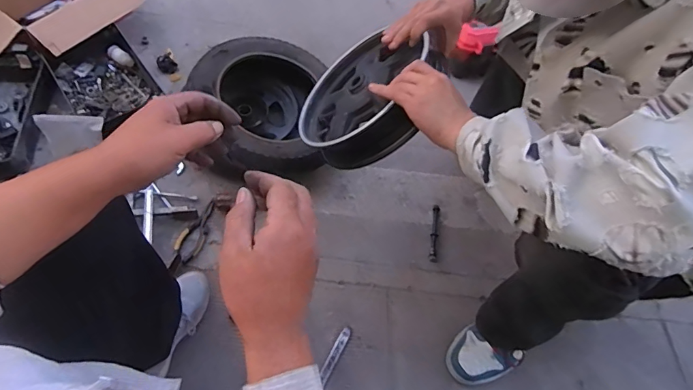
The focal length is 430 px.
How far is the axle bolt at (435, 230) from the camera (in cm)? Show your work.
Edges: (436, 204), (432, 263)
Real span ~ 13.6 cm
Span in pixels = sqrt((436 - 432)**2 + (263 - 204)**2) = 59 px
Distance = focal length * real span / span in pixels = 430 * 13.6 / 59 = 99.1 cm
